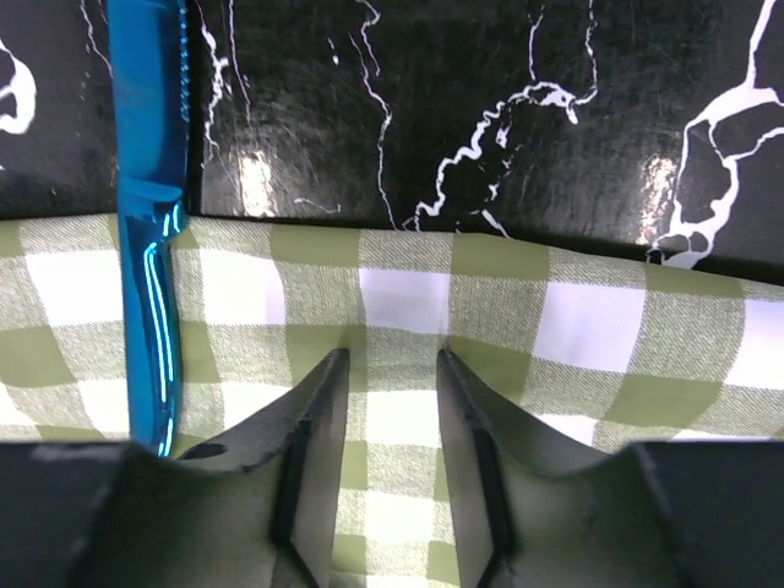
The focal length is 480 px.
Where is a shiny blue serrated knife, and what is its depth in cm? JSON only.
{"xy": [148, 48], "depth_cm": 11.5}
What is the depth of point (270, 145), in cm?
12.8
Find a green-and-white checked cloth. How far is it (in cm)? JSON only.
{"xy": [621, 352], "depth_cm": 13.0}
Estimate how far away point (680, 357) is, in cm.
12.7
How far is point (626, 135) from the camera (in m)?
0.12
